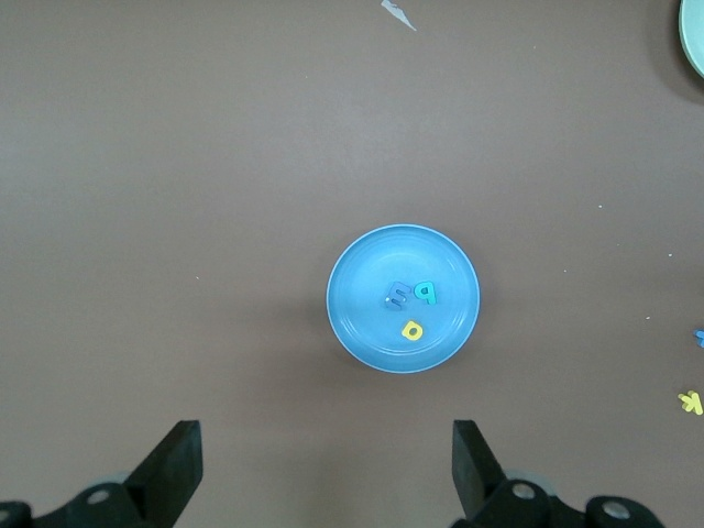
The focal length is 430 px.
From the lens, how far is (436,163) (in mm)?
548

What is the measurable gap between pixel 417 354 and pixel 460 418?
11.8 cm

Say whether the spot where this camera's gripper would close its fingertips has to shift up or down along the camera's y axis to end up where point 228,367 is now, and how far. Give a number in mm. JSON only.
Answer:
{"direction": "down", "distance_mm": 78}

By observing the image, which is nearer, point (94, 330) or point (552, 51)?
point (552, 51)

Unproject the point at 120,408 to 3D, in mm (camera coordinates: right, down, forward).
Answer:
(-344, 205, 619)

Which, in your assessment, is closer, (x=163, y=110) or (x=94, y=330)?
(x=163, y=110)

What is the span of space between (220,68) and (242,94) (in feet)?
0.14

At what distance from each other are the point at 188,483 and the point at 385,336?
44.8 centimetres

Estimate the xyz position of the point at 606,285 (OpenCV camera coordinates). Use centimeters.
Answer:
(33.3, 2.2, 56.0)

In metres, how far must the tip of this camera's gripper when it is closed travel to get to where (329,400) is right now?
0.46

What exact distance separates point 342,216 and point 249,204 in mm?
126

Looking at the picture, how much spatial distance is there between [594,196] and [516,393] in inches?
11.10

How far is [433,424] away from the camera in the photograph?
59.9 cm

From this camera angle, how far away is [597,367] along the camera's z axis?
22.72 inches

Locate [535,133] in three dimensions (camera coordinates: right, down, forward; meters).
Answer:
(0.227, -0.171, 0.536)

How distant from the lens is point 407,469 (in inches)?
24.05

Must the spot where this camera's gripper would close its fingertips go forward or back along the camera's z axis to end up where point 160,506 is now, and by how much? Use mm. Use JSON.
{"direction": "back", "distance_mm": 45}

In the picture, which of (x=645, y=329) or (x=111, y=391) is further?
(x=111, y=391)

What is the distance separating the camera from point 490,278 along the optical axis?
566 millimetres

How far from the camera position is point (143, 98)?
552mm

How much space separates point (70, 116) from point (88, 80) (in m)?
0.05

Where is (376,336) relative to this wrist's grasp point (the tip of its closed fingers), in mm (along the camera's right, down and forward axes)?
(39, 29, 413)

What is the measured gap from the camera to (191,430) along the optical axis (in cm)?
14.2

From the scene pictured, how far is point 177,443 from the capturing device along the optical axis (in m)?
0.13

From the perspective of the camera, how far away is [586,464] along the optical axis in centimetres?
59.7
